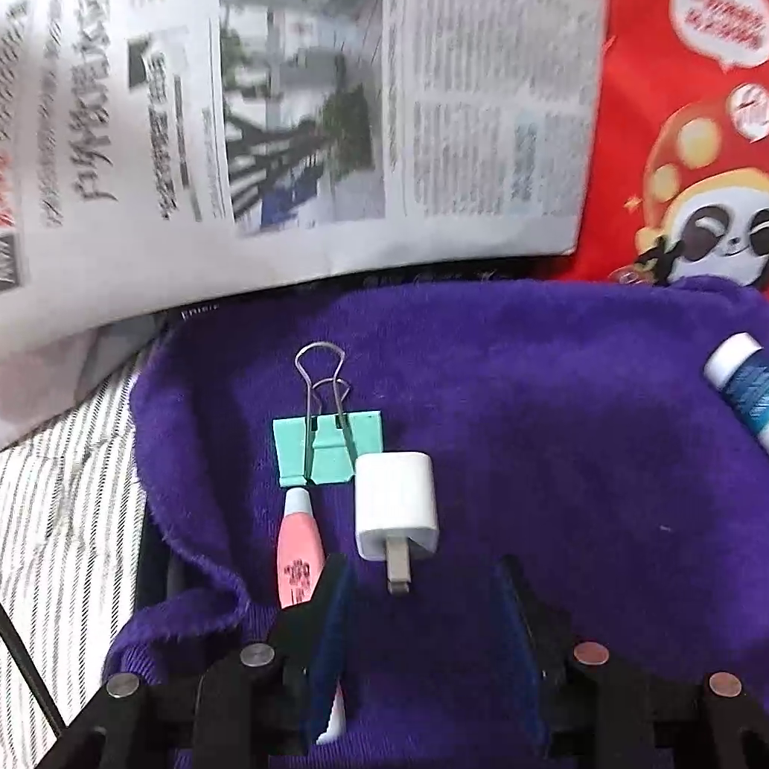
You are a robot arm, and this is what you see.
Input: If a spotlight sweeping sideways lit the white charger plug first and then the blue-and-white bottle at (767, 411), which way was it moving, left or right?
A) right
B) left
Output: A) right
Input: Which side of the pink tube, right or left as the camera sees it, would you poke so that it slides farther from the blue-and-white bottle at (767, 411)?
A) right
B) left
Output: A) right
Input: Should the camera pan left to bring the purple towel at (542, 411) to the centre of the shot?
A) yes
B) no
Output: B) no
